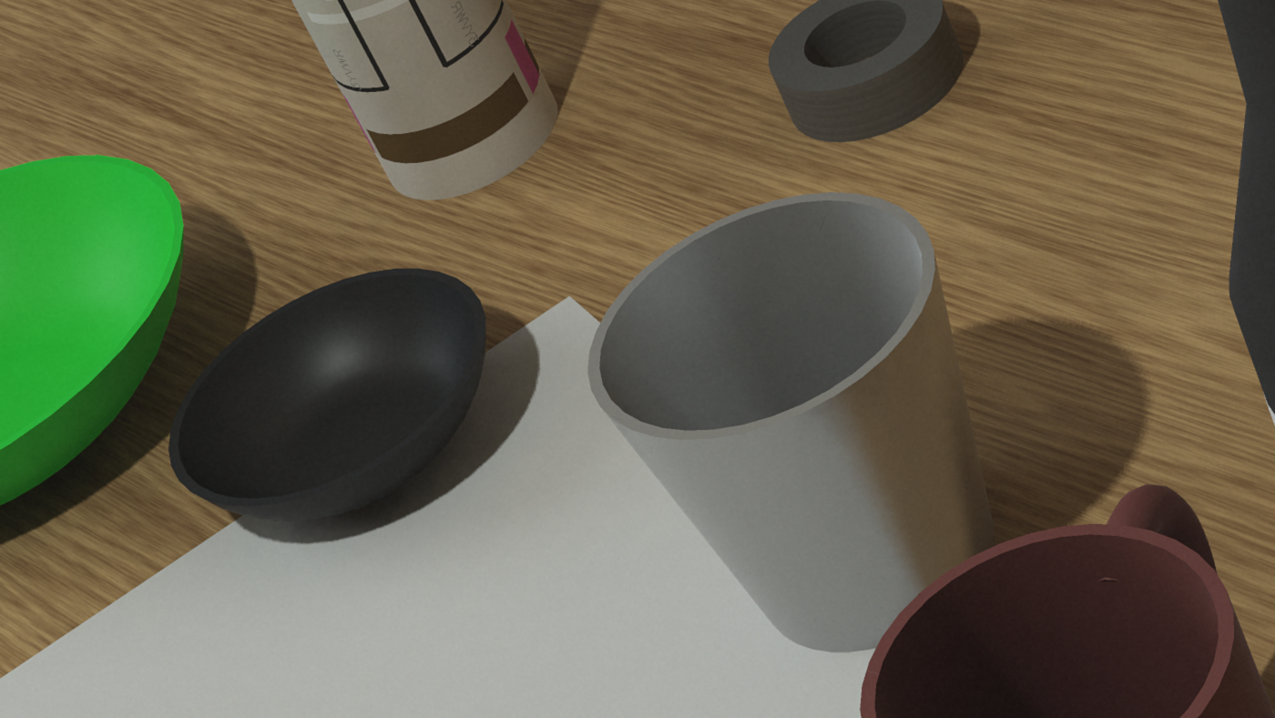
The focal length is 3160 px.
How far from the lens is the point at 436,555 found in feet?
2.79

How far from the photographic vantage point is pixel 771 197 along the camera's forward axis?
918 millimetres

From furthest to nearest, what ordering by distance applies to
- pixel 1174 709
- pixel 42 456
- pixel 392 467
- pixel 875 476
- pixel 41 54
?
1. pixel 41 54
2. pixel 42 456
3. pixel 392 467
4. pixel 875 476
5. pixel 1174 709

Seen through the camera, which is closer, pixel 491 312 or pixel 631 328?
pixel 631 328

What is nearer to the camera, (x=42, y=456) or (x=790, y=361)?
(x=790, y=361)

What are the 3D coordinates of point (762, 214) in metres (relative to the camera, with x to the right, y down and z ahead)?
(0.030, -0.035, 0.762)

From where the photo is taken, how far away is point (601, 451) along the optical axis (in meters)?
0.86

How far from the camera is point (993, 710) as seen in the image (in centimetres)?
65.0

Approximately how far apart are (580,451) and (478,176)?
151mm

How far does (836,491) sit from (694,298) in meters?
0.08

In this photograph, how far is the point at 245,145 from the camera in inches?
41.94

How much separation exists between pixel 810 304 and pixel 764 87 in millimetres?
205

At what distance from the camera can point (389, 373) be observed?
3.003 feet

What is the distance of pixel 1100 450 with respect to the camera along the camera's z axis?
777mm

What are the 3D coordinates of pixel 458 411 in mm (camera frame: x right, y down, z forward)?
(-49, 14, 858)

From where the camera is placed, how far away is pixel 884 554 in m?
0.73

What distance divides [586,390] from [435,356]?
0.05 m
